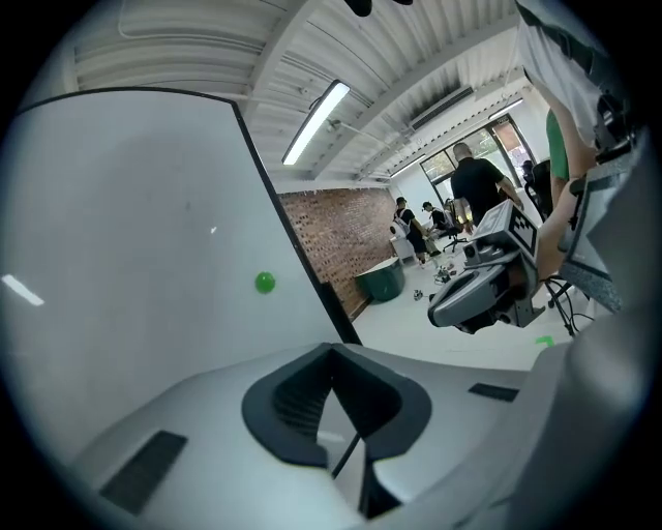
Which has more distance from the camera: the point at (212, 265) or the point at (271, 170)?
A. the point at (212, 265)
B. the point at (271, 170)
B
Measure the point at (317, 164) to the magnet at (266, 283), straight line.
A. 3.8 m
B. 7.2 m
A
Quick one: depth of the point at (250, 292)?
A. 0.2 m
B. 0.1 m
A
How far does the point at (271, 170) sit from the point at (250, 292)?
A. 7.2 m
B. 3.3 m
B
How long would a straight line from the point at (443, 260) to the point at (387, 166) be?
A. 5.3 m
B. 3.8 m
B
